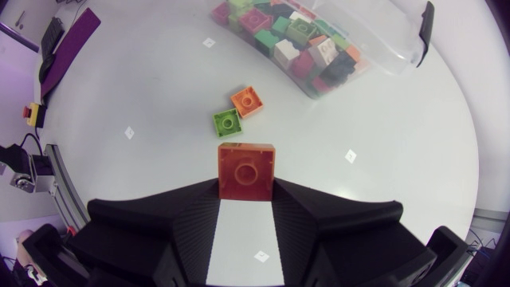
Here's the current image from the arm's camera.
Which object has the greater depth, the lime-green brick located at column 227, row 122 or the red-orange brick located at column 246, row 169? The lime-green brick.
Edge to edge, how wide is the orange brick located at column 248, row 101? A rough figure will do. 33 mm.
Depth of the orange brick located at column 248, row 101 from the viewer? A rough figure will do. 236 mm.
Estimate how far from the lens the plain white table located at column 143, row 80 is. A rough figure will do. 266 mm.
